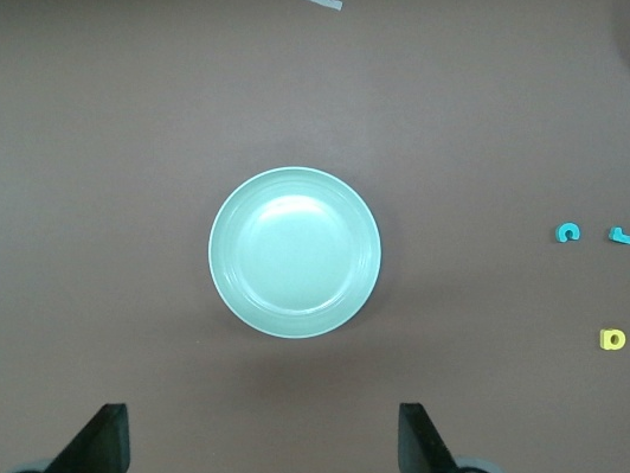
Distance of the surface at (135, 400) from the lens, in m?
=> 0.560 m
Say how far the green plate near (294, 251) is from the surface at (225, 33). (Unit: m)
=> 0.271 m
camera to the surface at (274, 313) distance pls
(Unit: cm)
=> 54.1 cm
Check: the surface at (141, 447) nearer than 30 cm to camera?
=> no
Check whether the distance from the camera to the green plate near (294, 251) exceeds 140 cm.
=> no
